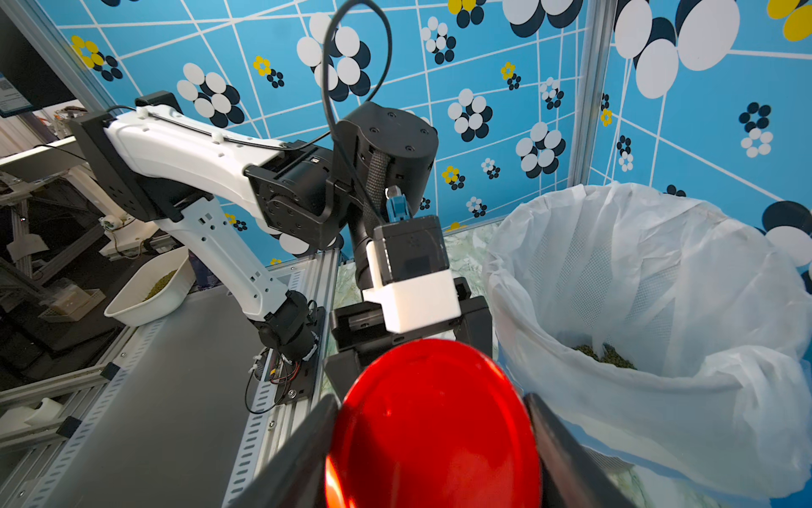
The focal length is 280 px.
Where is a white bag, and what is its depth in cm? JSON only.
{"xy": [627, 267], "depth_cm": 36.1}
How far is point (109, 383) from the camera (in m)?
0.63
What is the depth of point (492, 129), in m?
0.69
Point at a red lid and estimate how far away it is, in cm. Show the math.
Pixel: (435, 443)
Edges: (336, 423), (530, 423)
Apparent span = 530 - 336 = 194 px
Physical span ≈ 5.4 cm
Distance from the camera = focal length * physical span / apparent span = 280 * 5.4 / 194 = 7.8 cm
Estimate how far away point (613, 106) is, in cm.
61.9
